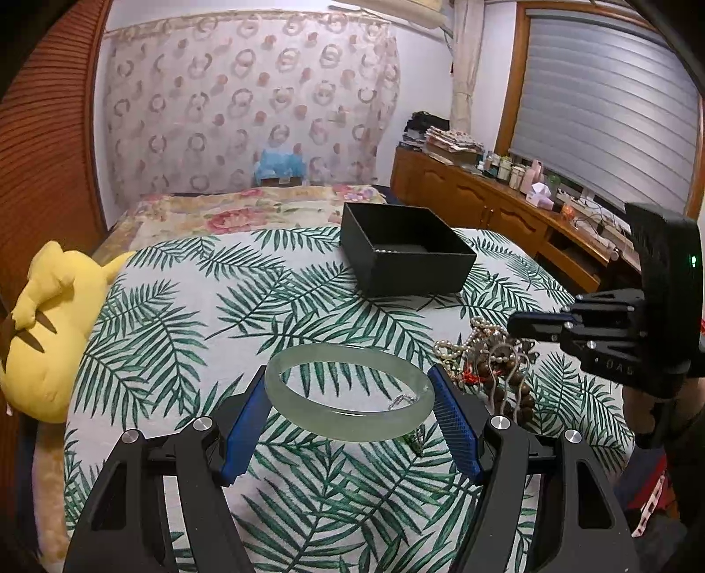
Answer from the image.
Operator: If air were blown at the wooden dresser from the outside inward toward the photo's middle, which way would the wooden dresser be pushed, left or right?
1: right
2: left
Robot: 2
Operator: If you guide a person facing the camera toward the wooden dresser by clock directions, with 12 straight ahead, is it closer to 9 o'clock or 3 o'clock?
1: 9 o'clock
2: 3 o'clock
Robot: 1
